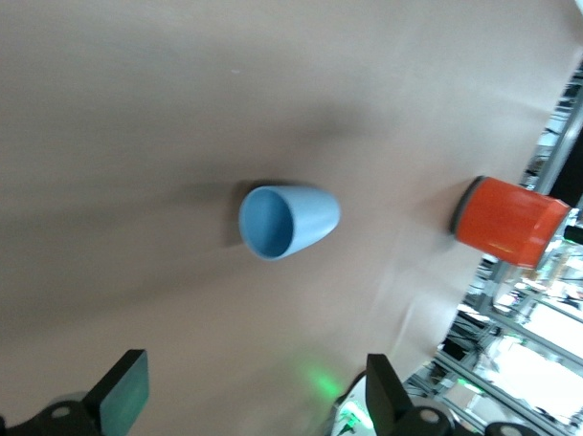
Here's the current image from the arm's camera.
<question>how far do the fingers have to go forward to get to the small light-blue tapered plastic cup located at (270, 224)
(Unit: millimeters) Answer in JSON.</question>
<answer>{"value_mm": 263}</answer>
